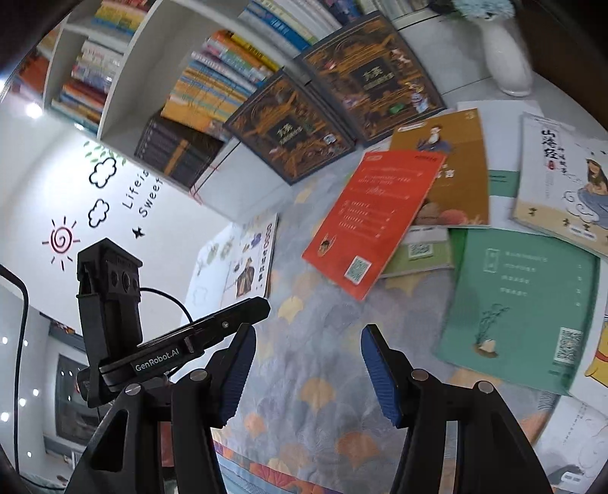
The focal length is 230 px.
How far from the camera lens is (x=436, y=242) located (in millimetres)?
233

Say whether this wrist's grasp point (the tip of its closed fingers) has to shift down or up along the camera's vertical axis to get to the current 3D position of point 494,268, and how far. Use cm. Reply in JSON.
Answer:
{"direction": "up", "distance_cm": 3.5}

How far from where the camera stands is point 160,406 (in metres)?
0.061

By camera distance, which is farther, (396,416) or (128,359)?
(128,359)

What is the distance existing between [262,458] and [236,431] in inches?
3.40

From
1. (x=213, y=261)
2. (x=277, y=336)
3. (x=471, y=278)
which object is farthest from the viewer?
(x=213, y=261)

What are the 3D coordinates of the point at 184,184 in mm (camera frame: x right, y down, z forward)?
(-384, -264, 644)

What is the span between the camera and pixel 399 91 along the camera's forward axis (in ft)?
1.041

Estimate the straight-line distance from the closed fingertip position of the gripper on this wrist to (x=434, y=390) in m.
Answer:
0.078

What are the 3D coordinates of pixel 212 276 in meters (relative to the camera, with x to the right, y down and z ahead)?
(-0.297, 0.028, 0.712)

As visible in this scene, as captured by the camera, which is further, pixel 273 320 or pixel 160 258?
pixel 160 258

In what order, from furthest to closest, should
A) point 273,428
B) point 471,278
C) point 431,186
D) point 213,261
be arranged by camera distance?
point 213,261
point 273,428
point 431,186
point 471,278

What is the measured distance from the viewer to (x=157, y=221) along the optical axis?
1.612 meters

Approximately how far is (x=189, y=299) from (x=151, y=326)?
911 millimetres

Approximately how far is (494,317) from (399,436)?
5.94 inches

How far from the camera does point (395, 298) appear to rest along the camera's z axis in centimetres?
26.1

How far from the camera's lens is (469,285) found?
0.635 feet

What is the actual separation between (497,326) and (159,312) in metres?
1.801

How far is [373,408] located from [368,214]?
0.247 metres

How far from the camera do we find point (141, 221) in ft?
4.930

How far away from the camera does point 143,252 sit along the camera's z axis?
1.469 metres

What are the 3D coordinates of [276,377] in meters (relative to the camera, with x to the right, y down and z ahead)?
(-0.044, 0.170, 0.335)

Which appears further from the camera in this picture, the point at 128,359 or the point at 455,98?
the point at 455,98

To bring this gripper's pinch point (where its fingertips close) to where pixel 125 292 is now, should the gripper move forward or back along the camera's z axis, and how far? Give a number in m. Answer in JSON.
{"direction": "forward", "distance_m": 0.033}

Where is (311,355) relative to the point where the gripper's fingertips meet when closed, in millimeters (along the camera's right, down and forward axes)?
(7, 84, 181)

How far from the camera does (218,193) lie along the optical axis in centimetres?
66.4

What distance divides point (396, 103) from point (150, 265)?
5.834ft
